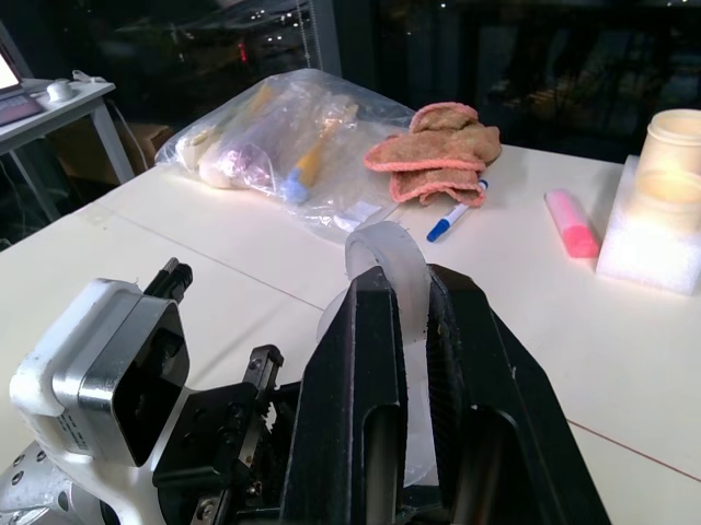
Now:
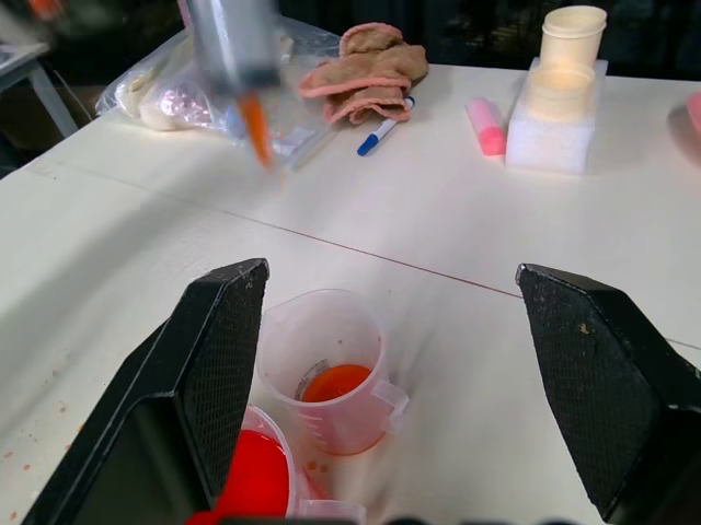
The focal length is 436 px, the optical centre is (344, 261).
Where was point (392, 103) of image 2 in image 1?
[468, 188]
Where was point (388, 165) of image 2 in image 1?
[459, 255]
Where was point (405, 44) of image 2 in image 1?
[480, 124]
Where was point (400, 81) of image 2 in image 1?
[476, 165]
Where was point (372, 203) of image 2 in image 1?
hidden
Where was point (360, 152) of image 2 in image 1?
[430, 238]
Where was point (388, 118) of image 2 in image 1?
[461, 203]
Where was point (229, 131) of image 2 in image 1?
[289, 200]
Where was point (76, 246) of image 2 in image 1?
hidden
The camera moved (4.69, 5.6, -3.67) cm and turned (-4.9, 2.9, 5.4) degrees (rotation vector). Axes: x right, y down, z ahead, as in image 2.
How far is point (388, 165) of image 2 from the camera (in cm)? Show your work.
Match in image 1: (459, 255)
Lens distortion: small
Corrected for the turn = (459, 255) rotated by (4.9, -2.9, -5.4) degrees = (433, 208)
Disparity in x = 433 - 388 = 45 px
Pixels from centre = 433 - 344 = 89 px
Depth = (focal length · move right - pixels from centre · move ahead) / disparity = (436 · 4.69 - 89 · (-3.67)) / 45 = (2044.84 - (-326.63)) / 45 = 2371.47 / 45 = 52.7 cm
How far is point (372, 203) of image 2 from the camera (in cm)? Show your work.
Match in image 1: hidden, so can't triangulate
Estimated depth ≈ 47.4 cm
